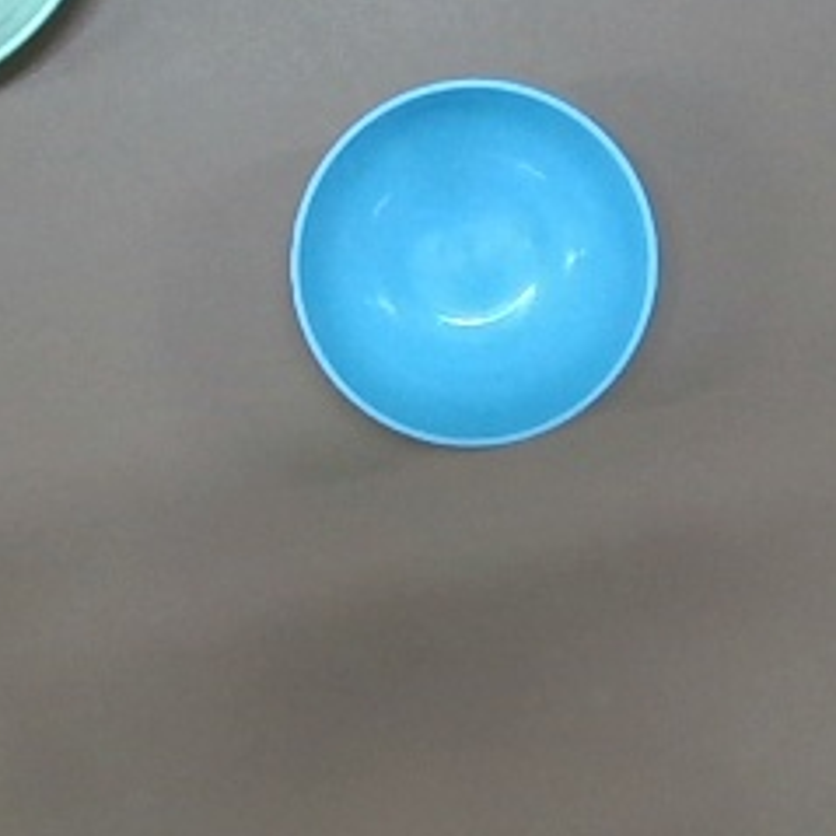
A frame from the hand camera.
The blue bowl seen at <477, 243> width? (in centimetres) around 14 centimeters
